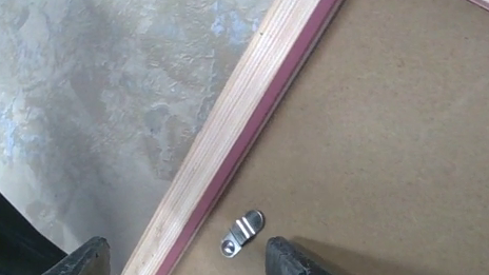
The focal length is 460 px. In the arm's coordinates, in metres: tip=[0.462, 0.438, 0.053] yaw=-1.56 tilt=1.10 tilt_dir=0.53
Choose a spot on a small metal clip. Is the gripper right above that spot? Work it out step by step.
Small metal clip: pixel (251, 222)
Spot straight below the gripper: (230, 240)
Gap right in the picture ≈ 0.009 m
Gap up in the picture ≈ 0.007 m
Picture right, in the arm's axes = (cos(yaw), sin(yaw)) = (cos(-1.56), sin(-1.56)) = (0.011, -1.000)
Picture up, in the arm's axes = (-sin(yaw), cos(yaw)) = (1.000, 0.011)
Move = gap right * picture right + gap up * picture up = 0.009 * (0.011, -1.000) + 0.007 * (1.000, 0.011) = (0.007, -0.009) m
New position = tip + move = (0.462, 0.438) + (0.007, -0.009) = (0.469, 0.429) m
Length of the move = sqrt(0.007^2 + (-0.009)^2) = 0.011 m
Lined up (within 0.02 m)? 0.011 < 0.02, so yes
